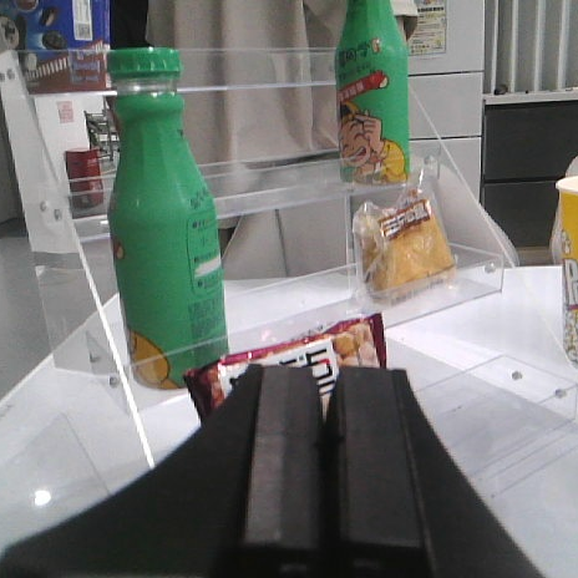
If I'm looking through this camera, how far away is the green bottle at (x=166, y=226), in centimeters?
35.9

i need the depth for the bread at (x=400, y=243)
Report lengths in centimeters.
49.5

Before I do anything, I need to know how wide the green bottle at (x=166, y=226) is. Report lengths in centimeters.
6.1

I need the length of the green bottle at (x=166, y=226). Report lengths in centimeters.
20.1

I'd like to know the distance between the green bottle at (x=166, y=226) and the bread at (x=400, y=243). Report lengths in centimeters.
20.5

